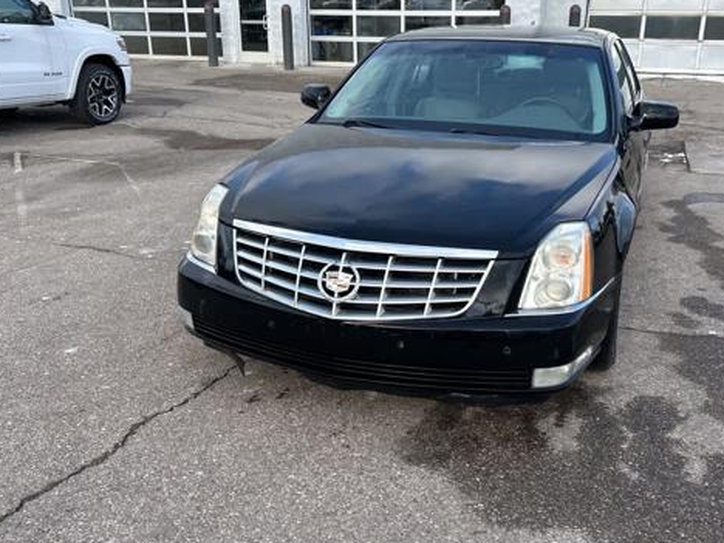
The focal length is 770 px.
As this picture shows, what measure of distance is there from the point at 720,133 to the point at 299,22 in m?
9.88

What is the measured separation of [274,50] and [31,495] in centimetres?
1577

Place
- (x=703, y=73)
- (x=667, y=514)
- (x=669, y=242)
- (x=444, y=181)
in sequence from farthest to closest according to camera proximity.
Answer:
(x=703, y=73), (x=669, y=242), (x=444, y=181), (x=667, y=514)

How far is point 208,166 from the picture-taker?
832 centimetres

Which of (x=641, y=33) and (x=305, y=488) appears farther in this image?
(x=641, y=33)

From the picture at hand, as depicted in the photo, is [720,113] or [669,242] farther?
[720,113]

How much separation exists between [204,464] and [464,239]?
1360 mm

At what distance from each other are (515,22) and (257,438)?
553 inches

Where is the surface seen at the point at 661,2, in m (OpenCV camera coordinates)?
(6.07, -5.46, 15.35)

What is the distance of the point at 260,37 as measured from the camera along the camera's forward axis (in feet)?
57.9

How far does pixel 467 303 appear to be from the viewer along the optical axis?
2888 millimetres

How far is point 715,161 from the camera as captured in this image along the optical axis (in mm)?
8674

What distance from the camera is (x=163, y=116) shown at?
37.6 feet

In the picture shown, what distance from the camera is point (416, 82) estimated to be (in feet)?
15.1

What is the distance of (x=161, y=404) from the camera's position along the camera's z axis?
3506mm

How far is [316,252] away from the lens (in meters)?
3.04

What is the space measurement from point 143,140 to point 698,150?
6.87 meters

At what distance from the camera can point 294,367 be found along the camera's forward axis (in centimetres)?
316

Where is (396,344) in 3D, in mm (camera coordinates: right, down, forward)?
(132, 275, 2906)

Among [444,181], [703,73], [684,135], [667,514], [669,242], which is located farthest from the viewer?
[703,73]

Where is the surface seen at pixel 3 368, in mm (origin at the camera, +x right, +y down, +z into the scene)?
(-1784, 485, 3895)

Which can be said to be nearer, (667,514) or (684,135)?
(667,514)

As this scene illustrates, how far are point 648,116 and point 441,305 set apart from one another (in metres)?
2.36
